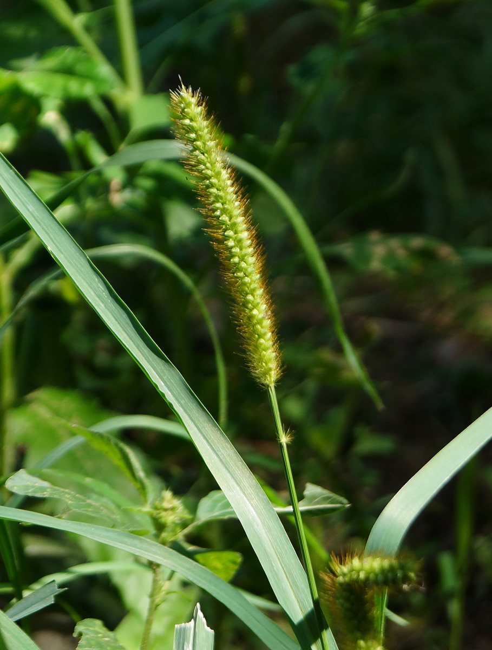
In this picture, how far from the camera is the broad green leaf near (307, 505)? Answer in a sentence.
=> The broad green leaf near (307, 505) sits about 10.1 inches away.
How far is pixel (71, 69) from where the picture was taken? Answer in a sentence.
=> The camera is 13.9 inches from pixel (71, 69).
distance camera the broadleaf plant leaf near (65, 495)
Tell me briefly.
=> Estimated at 9.7 inches.
